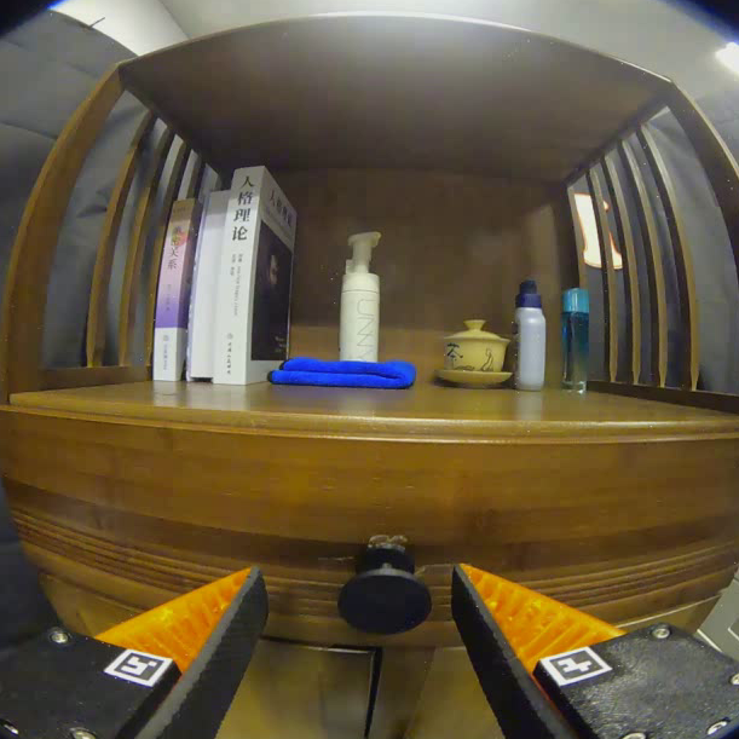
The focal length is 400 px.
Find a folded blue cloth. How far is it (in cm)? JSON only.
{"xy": [344, 374], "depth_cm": 38.5}
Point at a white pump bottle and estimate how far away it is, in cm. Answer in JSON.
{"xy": [361, 300], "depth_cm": 42.2}
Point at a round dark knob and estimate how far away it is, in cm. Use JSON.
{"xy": [385, 598], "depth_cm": 13.9}
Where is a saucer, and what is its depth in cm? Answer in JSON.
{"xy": [475, 380], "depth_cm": 41.4}
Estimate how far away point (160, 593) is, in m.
0.195
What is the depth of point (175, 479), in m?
0.185
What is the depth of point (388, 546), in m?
0.171
